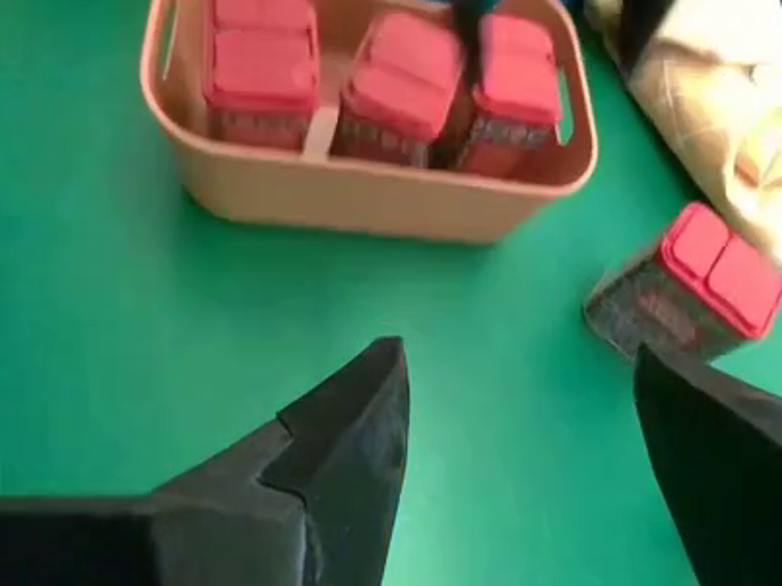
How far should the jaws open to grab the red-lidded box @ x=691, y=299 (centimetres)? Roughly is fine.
About 9 centimetres
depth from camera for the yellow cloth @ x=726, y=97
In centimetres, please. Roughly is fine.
About 42 centimetres
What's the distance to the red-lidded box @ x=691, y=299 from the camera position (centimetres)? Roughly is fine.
About 30 centimetres
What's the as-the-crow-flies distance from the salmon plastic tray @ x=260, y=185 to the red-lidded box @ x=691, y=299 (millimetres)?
About 207 millimetres
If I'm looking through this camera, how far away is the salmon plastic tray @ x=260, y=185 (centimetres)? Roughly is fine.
About 27 centimetres
